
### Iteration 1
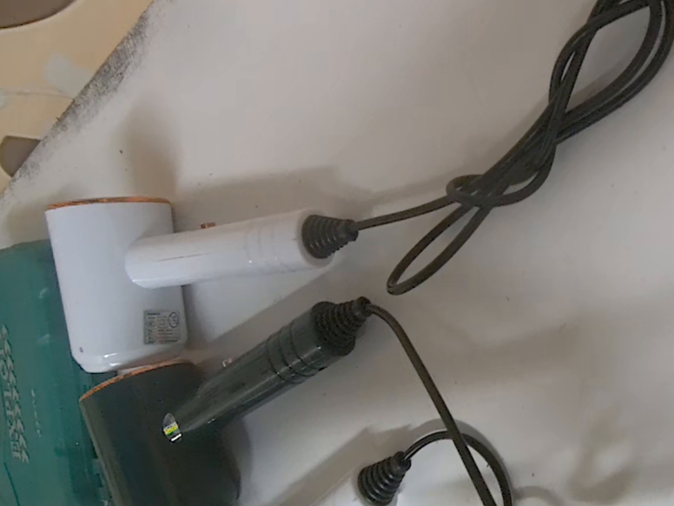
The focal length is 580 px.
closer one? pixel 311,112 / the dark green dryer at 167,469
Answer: pixel 311,112
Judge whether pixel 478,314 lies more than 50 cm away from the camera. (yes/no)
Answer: no
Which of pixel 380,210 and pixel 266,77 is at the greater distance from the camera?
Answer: pixel 266,77

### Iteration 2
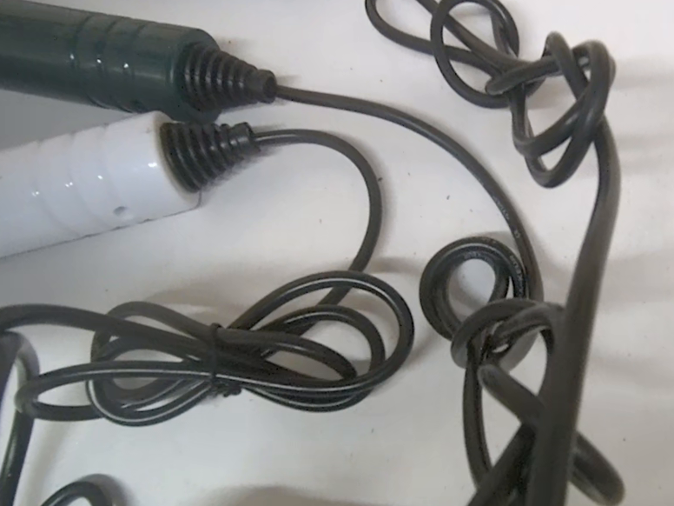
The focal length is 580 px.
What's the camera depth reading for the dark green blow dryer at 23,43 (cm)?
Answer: 28.3 cm
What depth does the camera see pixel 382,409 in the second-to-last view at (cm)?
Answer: 34.4 cm
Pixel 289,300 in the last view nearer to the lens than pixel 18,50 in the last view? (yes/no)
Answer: yes
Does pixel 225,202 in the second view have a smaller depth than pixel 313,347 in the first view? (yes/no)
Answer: yes
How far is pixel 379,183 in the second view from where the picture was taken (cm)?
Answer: 23.3 cm
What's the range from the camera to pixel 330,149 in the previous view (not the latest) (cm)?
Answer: 36.1 cm
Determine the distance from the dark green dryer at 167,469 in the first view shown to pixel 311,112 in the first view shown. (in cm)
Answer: 24.5 cm
